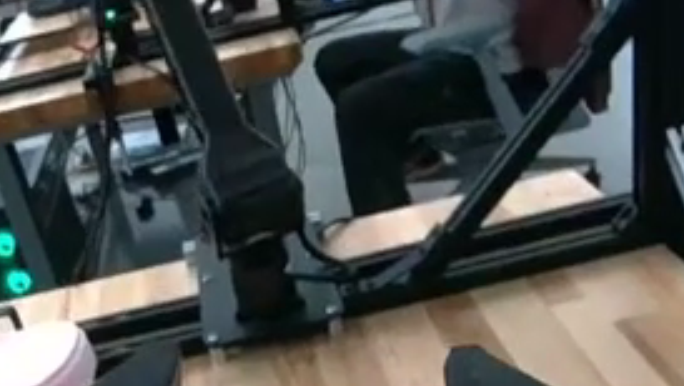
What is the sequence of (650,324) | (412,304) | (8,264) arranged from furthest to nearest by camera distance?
(8,264) > (412,304) > (650,324)

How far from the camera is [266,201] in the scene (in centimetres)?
68.2

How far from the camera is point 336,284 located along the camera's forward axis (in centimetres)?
74.9

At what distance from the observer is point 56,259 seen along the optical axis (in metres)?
1.972

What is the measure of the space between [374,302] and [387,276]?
26 mm

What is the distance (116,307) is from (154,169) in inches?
81.69

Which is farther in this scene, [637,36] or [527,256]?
[527,256]

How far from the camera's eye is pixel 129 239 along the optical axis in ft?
8.408

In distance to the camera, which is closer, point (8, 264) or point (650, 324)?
point (650, 324)

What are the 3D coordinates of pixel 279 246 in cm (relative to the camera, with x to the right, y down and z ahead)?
(-5.7, 4.8, 71.3)

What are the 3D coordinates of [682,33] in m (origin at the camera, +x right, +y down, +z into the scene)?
(0.272, -0.127, 0.698)

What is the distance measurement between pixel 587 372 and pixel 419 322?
15.0cm

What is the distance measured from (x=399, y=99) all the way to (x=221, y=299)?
52.72 inches

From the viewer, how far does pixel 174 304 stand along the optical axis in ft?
2.542

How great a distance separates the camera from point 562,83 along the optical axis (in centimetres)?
69.8

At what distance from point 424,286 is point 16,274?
1.588 meters

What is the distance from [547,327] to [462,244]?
0.102 meters

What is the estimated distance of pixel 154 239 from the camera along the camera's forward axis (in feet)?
8.440

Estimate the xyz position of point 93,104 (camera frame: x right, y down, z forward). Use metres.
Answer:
(-0.522, -0.186, 1.669)

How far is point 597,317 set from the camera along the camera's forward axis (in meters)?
0.693

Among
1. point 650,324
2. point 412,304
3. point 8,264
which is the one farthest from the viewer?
point 8,264

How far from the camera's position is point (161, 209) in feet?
9.073
